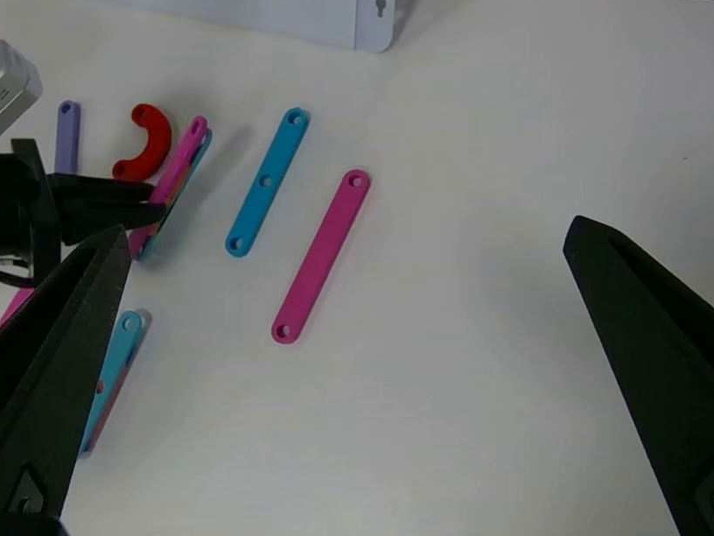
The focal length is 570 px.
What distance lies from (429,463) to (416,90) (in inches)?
9.78

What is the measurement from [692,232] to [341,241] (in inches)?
8.11

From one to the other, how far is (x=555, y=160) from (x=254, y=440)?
0.264 meters

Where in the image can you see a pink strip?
[177, 172]

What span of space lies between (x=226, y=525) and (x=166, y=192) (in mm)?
233

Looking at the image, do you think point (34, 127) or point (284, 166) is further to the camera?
point (34, 127)

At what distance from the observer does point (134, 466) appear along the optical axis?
0.390 m

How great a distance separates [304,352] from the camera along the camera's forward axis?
379mm

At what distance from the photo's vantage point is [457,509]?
1.094 ft

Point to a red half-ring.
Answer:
(152, 137)

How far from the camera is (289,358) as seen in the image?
0.381 m

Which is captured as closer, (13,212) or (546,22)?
(13,212)

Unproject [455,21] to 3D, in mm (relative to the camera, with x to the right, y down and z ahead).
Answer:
(69, -175, 409)

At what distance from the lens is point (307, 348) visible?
38.0 cm

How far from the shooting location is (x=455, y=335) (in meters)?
0.358

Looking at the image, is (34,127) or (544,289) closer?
(544,289)

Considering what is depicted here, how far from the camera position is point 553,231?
1.175 ft

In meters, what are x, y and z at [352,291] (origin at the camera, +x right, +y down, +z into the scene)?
(-0.004, 0.015, 0.382)

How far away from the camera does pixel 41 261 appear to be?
13.17 inches
